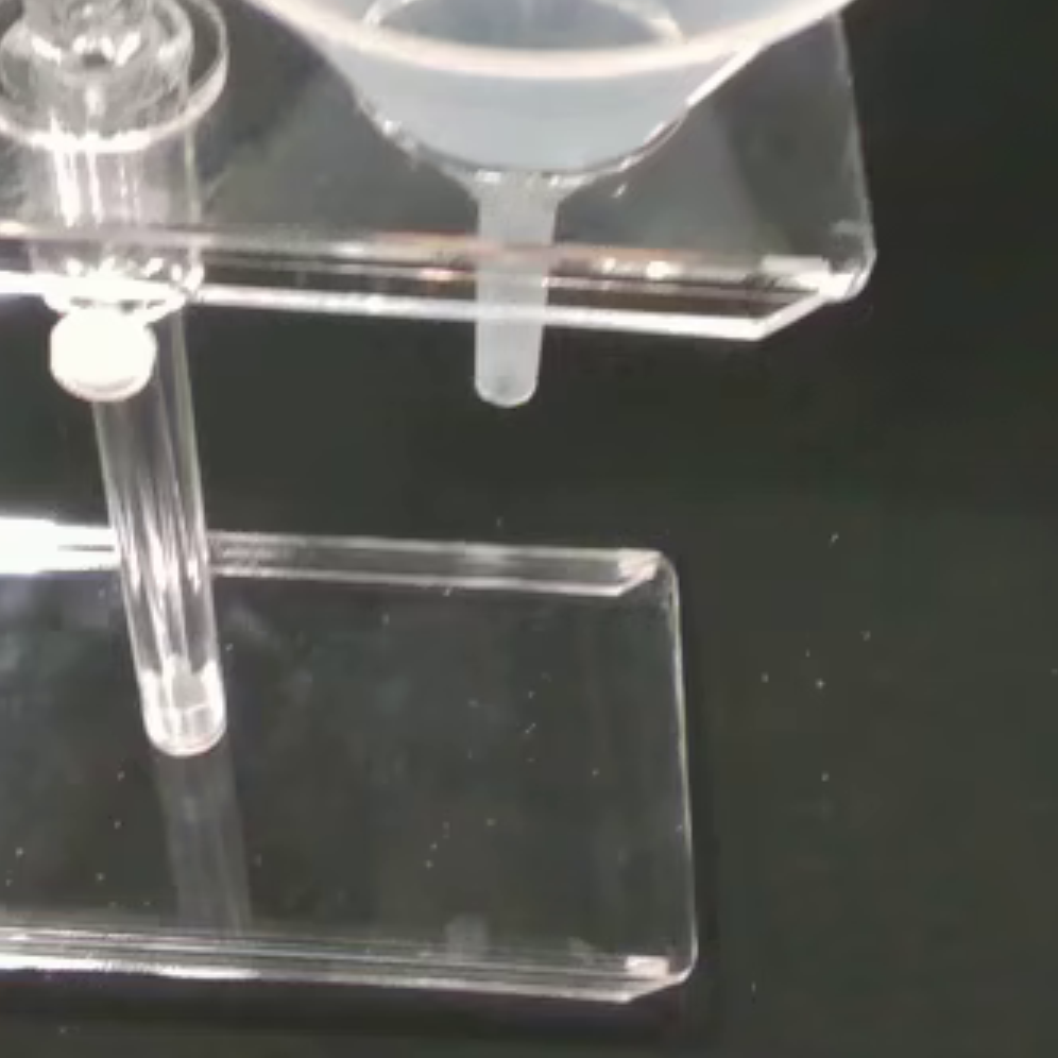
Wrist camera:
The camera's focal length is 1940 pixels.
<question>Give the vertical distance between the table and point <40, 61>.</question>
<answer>182 millimetres</answer>
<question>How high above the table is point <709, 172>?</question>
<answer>180 millimetres</answer>
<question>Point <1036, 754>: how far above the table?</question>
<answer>0 millimetres</answer>
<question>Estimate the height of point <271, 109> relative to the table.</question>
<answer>180 millimetres</answer>
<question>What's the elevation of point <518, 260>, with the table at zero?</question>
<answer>178 millimetres</answer>
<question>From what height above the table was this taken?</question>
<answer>346 millimetres</answer>
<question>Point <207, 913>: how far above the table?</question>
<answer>0 millimetres</answer>
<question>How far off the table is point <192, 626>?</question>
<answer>46 millimetres</answer>
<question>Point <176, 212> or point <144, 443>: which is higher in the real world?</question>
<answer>Point <176, 212></answer>
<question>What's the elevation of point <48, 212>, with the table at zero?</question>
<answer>179 millimetres</answer>
